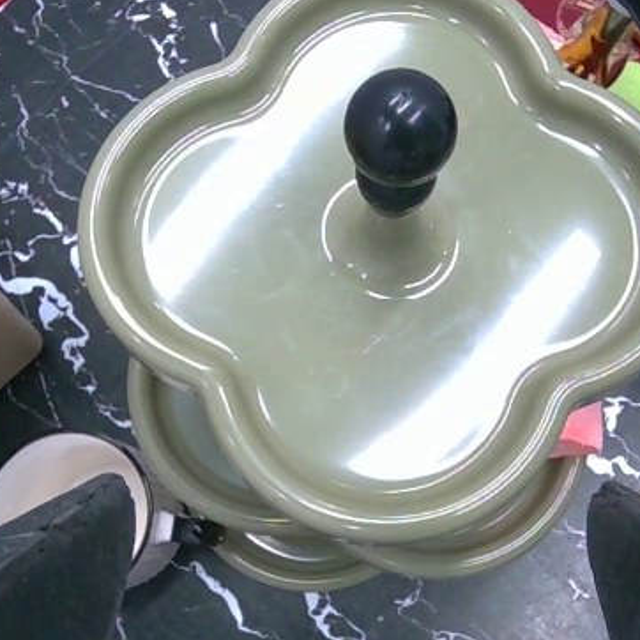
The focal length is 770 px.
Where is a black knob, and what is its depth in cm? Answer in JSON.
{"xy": [402, 114], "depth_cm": 18.8}
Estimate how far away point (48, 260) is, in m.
0.51
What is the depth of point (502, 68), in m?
0.27
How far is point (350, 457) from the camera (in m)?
0.24
